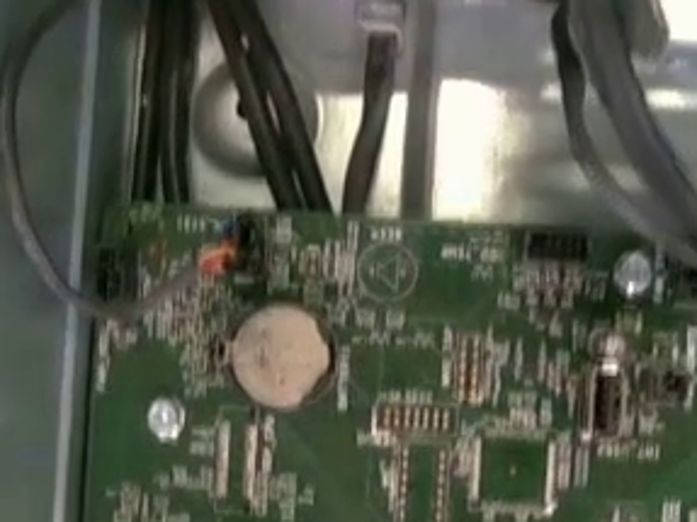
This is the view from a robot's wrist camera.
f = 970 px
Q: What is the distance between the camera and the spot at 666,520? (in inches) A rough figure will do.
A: 7in, roughly.
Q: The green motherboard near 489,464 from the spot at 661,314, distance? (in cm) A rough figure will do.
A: It's about 5cm.
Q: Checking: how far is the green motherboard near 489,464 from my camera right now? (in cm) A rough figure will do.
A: Close to 19cm.
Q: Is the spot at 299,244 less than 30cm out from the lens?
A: Yep.
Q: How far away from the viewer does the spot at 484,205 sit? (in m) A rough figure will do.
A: Maybe 0.21m.
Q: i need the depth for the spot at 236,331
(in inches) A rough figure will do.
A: Depth: 8in.
